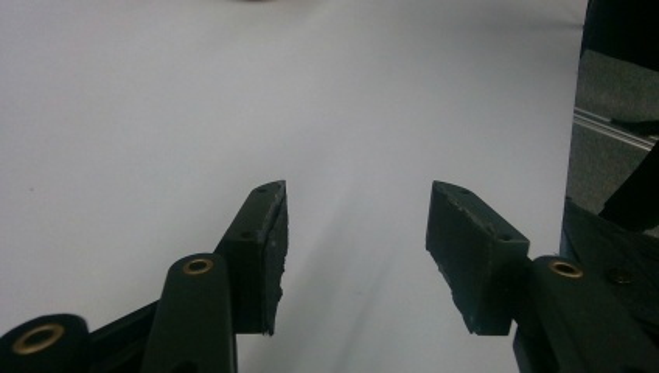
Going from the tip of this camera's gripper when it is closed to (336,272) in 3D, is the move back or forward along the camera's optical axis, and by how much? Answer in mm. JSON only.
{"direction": "forward", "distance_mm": 72}

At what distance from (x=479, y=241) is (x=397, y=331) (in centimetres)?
11.2

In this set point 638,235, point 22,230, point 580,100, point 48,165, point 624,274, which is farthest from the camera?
point 580,100

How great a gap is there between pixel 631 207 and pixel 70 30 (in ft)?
1.994

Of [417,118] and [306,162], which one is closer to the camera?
[306,162]

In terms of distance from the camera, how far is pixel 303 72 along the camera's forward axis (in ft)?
0.896

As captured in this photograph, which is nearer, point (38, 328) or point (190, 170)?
point (38, 328)

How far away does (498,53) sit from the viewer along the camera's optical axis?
0.306m

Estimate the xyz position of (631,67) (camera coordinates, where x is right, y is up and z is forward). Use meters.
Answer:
(1.111, 0.433, 1.223)

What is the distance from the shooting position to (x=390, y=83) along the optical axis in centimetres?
27.3

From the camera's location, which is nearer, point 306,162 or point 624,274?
point 306,162

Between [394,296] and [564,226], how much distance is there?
9.00 inches

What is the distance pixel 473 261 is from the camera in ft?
0.255

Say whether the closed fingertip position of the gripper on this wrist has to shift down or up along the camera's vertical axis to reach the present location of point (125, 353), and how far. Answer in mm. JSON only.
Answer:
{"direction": "down", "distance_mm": 23}

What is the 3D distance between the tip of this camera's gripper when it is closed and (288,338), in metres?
0.091

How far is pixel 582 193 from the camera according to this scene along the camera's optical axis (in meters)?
0.902

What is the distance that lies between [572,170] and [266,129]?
3.346 ft

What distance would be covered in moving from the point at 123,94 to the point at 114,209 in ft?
0.327

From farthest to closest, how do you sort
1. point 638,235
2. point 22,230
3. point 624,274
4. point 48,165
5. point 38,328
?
point 638,235 → point 624,274 → point 48,165 → point 22,230 → point 38,328

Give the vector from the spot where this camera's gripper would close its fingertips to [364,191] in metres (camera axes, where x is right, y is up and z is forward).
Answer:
(0.012, 0.003, 0.101)

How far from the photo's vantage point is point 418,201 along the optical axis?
0.213m

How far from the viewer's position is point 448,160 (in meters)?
0.233

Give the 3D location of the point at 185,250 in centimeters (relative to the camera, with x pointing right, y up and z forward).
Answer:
(-7.9, -3.6, 18.5)

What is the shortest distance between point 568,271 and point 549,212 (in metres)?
0.176

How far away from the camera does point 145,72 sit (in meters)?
0.262

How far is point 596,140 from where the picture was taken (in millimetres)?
1009

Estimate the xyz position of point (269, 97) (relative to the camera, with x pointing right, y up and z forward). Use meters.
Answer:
(-0.044, 0.067, 0.255)
